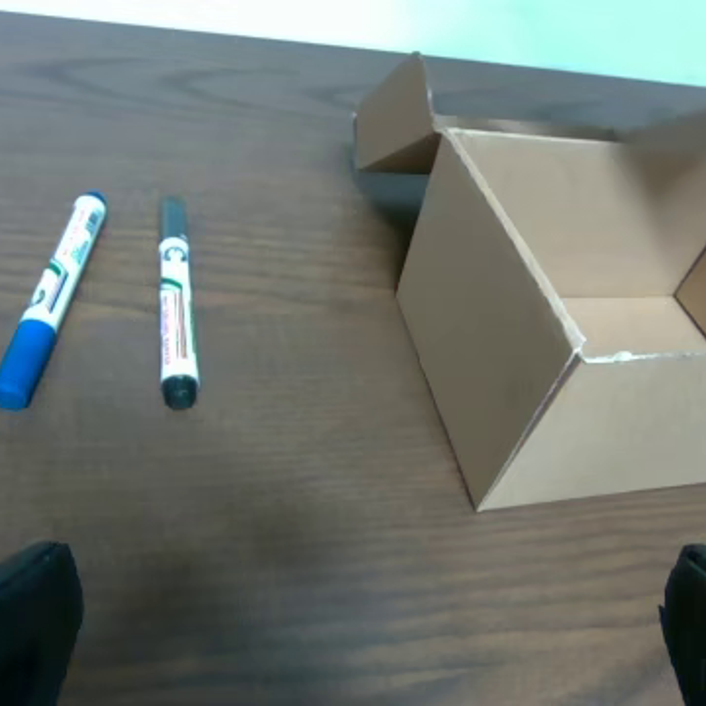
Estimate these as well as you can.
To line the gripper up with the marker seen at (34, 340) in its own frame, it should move 14 cm left and 4 cm down.
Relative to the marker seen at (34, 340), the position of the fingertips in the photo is lower.
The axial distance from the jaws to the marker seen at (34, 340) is 17 cm.
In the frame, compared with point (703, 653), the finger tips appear higher.
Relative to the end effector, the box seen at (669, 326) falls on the right.
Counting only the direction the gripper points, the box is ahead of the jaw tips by 28 cm.
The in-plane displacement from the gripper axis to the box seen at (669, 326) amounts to 18 cm right and 8 cm down.
